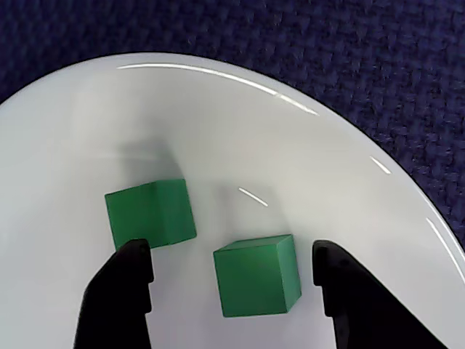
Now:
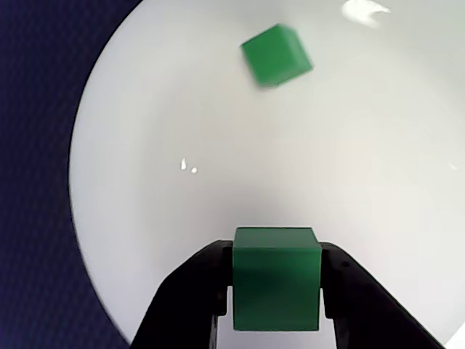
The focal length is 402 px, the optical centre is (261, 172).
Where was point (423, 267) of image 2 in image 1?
out of view
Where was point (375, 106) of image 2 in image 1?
hidden
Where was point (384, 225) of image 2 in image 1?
out of view
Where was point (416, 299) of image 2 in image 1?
out of view
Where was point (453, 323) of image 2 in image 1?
out of view
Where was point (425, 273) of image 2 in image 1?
out of view
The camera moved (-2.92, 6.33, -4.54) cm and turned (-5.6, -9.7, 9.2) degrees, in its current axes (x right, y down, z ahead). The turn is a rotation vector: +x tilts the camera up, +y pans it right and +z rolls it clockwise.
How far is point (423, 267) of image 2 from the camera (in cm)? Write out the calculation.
Same point in image 1: out of view, so can't triangulate
Depth ≈ 18.2 cm
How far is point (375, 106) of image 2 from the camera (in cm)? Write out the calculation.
Same point in image 1: hidden, so can't triangulate
Depth ≈ 18.3 cm
